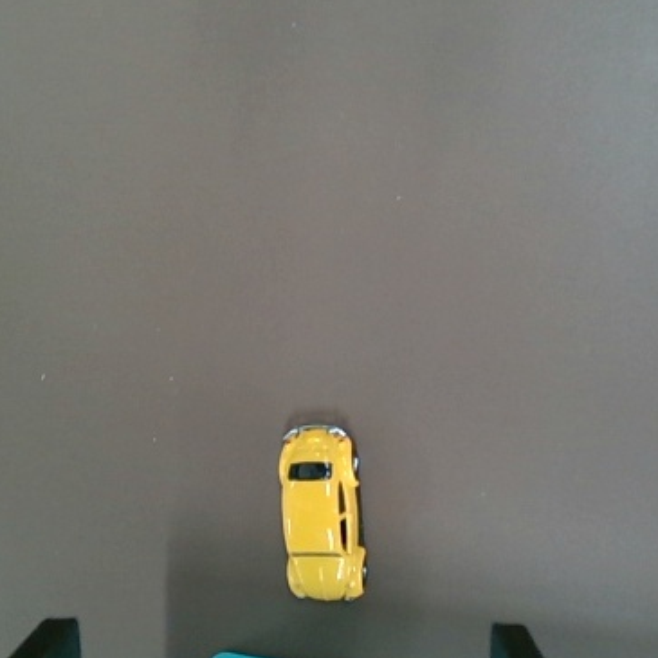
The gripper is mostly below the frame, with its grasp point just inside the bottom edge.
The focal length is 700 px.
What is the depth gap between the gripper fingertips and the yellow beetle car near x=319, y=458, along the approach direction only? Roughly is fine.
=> ~0.24 meters
